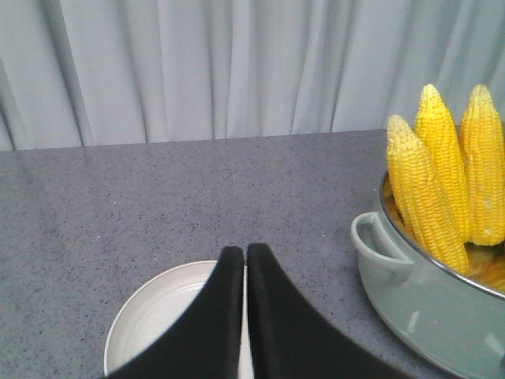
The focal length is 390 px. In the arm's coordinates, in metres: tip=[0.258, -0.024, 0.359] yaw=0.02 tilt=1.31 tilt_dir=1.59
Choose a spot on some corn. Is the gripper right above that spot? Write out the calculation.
Corn: at (483, 149)
Spot straight below the gripper: below the picture
Offset right in the picture ≈ 0.264 m
Offset up in the picture ≈ 0.277 m
Picture right, in the arm's axes = (cos(yaw), sin(yaw)) = (cos(0.02), sin(0.02)) = (1.000, 0.020)
Picture up, in the arm's axes = (-sin(yaw), cos(yaw)) = (-0.020, 1.000)
Move = offset right * picture right + offset up * picture up = 0.264 * (1.000, 0.020) + 0.277 * (-0.020, 1.000) = (0.258, 0.282) m
Target = tip + move = (0.258, -0.024) + (0.258, 0.282) = (0.516, 0.258) m
Length of the move = sqrt(0.258^2 + 0.282^2) = 0.382 m
Lined up (within 0.02 m)? 0.382 >= 0.02, so no
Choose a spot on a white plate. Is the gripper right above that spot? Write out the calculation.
White plate: at (156, 304)
Spot straight below the gripper: below the picture
Offset right in the picture ≈ -0.092 m
Offset up in the picture ≈ 0.185 m
Picture right, in the arm's axes = (cos(yaw), sin(yaw)) = (cos(0.02), sin(0.02)) = (1.000, 0.020)
Picture up, in the arm's axes = (-sin(yaw), cos(yaw)) = (-0.020, 1.000)
Move = offset right * picture right + offset up * picture up = -0.092 * (1.000, 0.020) + 0.185 * (-0.020, 1.000) = (-0.096, 0.183) m
Target = tip + move = (0.258, -0.024) + (-0.096, 0.183) = (0.162, 0.159) m
Length of the move = sqrt((-0.096)^2 + 0.183^2) = 0.207 m
Lined up (within 0.02 m)? 0.207 >= 0.02, so no
